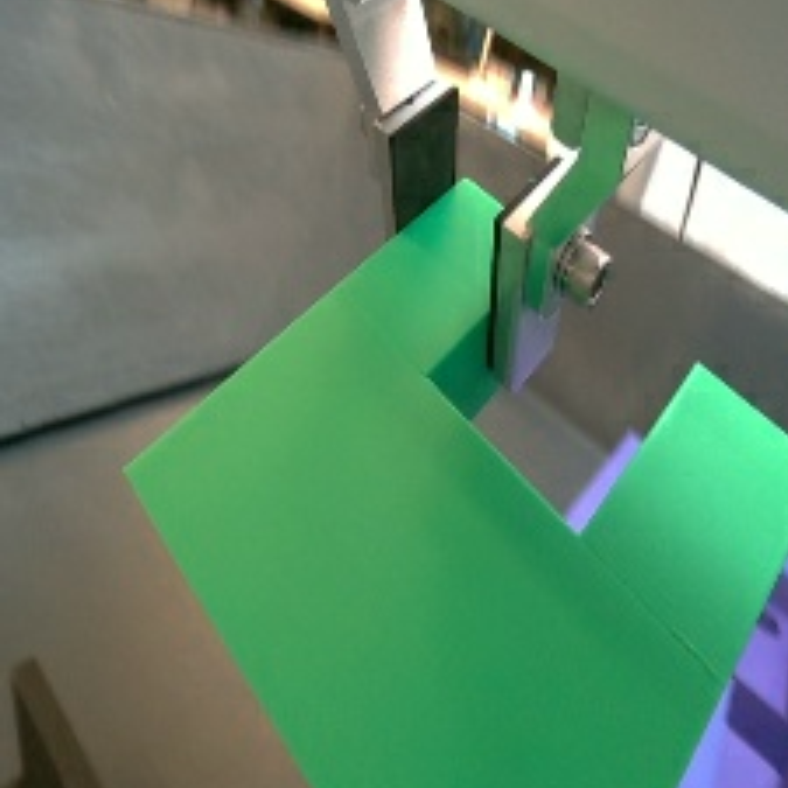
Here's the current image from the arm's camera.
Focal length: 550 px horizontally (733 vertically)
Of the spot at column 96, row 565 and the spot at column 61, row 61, the spot at column 61, row 61 is higher.
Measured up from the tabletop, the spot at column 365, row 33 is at 20.7 cm.
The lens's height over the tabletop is 21.9 cm.
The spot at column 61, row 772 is 4.9 cm above the tabletop.
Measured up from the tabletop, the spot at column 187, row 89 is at 11.4 cm.
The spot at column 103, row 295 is 4.1 cm above the tabletop.
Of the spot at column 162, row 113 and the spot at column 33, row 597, the spot at column 33, row 597 is lower.
